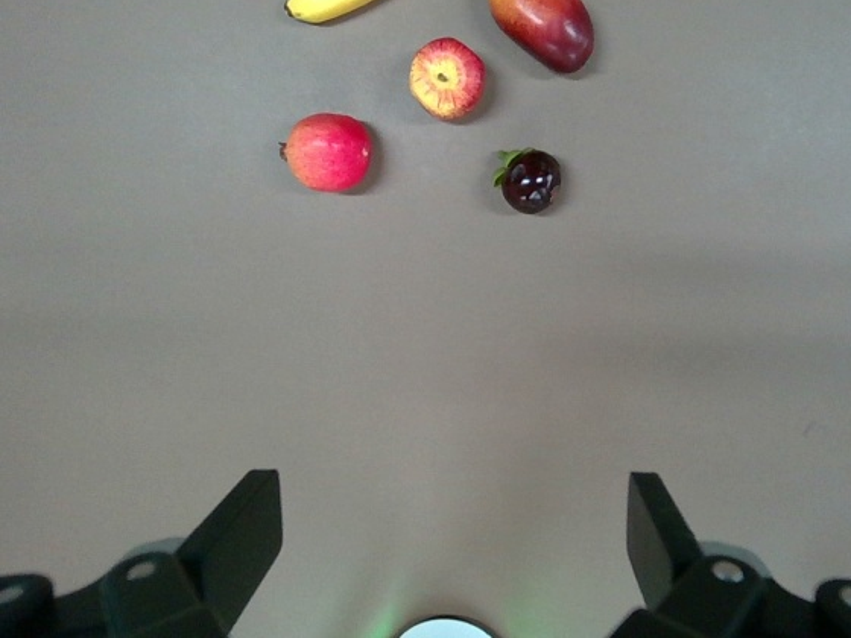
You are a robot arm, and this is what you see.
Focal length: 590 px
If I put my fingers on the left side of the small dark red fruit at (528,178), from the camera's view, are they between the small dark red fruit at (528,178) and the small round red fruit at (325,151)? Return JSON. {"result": "yes"}
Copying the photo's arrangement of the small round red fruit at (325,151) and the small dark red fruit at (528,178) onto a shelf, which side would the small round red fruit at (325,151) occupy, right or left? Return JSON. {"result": "left"}
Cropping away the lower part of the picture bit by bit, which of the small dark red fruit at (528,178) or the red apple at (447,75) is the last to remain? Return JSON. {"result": "the red apple"}
